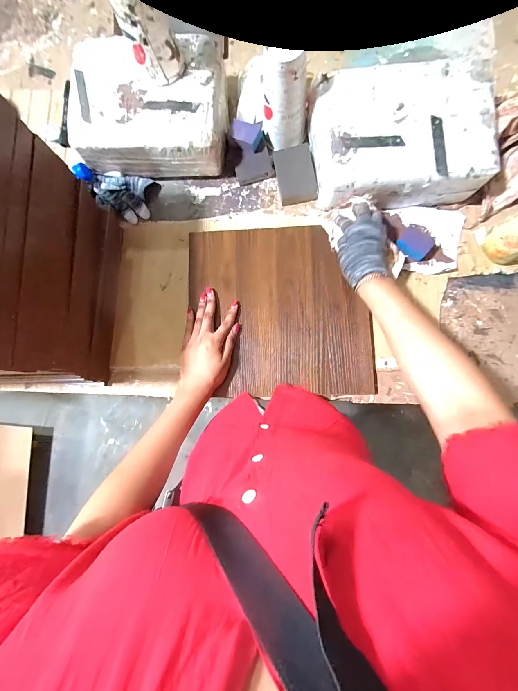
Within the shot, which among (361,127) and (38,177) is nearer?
(38,177)

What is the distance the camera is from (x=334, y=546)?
179 mm

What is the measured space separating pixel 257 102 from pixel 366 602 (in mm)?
733

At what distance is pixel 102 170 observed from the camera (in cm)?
57.6

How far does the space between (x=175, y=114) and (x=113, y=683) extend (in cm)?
67.1

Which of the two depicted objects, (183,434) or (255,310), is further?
(255,310)

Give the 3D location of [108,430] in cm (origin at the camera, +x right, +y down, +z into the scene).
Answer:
(-81.3, 45.6, 152.4)

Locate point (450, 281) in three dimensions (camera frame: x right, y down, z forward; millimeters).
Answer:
(357, -119, 527)

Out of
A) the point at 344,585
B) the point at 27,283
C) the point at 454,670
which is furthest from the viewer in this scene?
the point at 27,283

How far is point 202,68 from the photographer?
492 mm

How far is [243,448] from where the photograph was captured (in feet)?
1.183

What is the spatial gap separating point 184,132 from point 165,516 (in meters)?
0.573

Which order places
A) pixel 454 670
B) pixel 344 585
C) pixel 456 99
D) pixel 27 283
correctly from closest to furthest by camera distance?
1. pixel 454 670
2. pixel 344 585
3. pixel 27 283
4. pixel 456 99

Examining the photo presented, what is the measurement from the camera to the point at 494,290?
52.5cm

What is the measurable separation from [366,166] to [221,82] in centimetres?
31.5

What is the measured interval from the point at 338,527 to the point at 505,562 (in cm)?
9.3

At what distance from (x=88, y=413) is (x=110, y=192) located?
1.286 metres

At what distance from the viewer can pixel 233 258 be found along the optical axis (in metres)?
0.546

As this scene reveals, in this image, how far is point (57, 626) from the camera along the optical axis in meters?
0.172

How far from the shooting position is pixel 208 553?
19.8 cm

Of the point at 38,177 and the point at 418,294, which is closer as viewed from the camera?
the point at 38,177

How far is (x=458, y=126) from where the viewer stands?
1.473ft

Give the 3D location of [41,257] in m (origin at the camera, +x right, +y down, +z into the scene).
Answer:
(-0.300, -0.122, 0.390)
